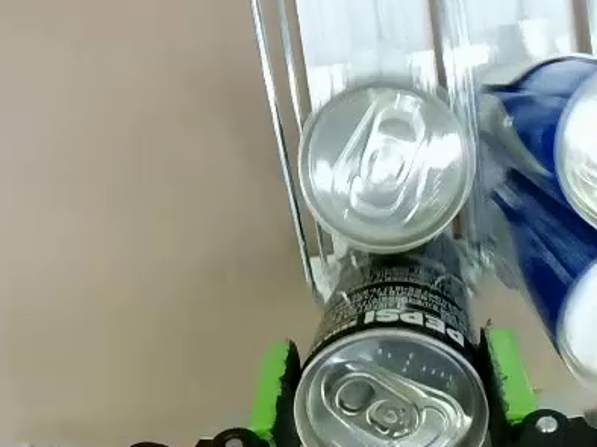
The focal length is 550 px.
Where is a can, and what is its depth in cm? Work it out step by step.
Pixel: (390, 397)
Edges: (297, 386), (476, 352)
Apparent size = √((476 - 297)² + (386 - 352)²) = 182 px
True size ≈ 4.6 cm
Distance = focal length × true size / apparent size = 550 × 4.6 / 182 = 13.9 cm
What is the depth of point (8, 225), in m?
0.310
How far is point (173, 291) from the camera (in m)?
0.315
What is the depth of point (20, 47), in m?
0.278
